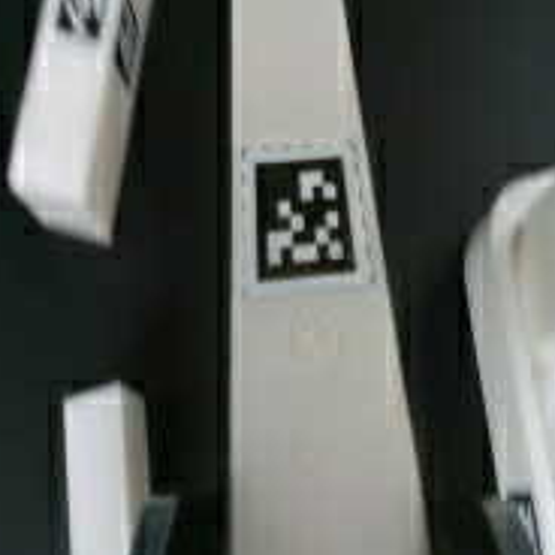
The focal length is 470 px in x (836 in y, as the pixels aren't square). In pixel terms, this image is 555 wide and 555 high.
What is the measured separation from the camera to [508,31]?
22.7 cm

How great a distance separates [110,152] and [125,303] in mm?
37

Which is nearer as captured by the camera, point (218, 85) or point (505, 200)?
point (505, 200)

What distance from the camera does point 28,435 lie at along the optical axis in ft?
0.67

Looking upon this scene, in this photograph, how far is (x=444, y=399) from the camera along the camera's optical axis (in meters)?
0.20

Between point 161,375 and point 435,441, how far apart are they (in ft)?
0.39

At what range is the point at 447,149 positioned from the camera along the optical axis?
218 millimetres

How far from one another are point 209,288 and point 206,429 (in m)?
0.04

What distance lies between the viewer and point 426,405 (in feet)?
0.66

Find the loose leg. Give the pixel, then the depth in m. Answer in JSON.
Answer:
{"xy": [85, 98], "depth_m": 0.195}

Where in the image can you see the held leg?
[321, 279]

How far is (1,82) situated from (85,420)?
0.12 m

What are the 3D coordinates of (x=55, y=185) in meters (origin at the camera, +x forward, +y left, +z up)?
(0.191, 0.087, 0.020)

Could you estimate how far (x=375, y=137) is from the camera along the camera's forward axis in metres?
0.22

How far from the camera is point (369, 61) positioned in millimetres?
226

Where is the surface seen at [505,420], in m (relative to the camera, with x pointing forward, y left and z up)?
(0.190, -0.092, -0.033)

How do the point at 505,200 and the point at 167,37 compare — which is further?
the point at 167,37

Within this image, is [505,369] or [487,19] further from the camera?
[487,19]

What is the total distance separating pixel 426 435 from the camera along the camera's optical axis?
199 millimetres
